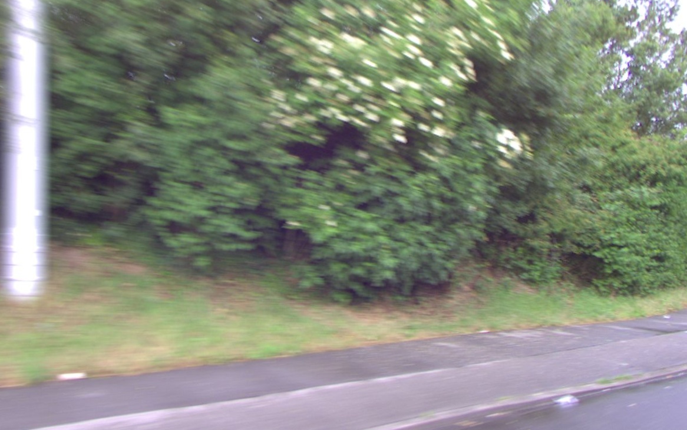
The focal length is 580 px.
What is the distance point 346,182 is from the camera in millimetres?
8524

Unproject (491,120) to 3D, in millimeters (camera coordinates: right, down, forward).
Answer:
(2544, -1594, 10876)

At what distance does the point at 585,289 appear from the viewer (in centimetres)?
1376

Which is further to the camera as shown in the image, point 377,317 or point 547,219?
point 547,219

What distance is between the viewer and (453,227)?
381 inches

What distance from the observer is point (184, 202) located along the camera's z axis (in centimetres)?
755

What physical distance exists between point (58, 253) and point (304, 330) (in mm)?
3500

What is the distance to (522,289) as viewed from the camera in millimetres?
12499

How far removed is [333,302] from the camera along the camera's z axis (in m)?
9.23

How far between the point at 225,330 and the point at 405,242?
3104 mm

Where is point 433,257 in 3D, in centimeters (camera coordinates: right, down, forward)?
(137, 64, 941)

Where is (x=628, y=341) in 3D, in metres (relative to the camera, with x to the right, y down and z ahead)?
(4.07, 1.78, 9.11)

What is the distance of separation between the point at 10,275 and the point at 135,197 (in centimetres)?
259

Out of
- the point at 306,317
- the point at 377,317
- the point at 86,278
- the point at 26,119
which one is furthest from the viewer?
the point at 377,317

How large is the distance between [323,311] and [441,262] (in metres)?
2.30

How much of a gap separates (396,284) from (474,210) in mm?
1654

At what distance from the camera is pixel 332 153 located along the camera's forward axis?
30.3 ft

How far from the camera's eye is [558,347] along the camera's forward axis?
8323mm

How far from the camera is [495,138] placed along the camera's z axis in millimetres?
9104

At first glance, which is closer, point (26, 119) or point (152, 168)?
point (26, 119)

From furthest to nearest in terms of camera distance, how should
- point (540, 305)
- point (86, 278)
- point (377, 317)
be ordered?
point (540, 305)
point (377, 317)
point (86, 278)

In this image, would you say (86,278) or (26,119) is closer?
(26,119)

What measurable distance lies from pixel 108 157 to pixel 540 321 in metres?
7.54
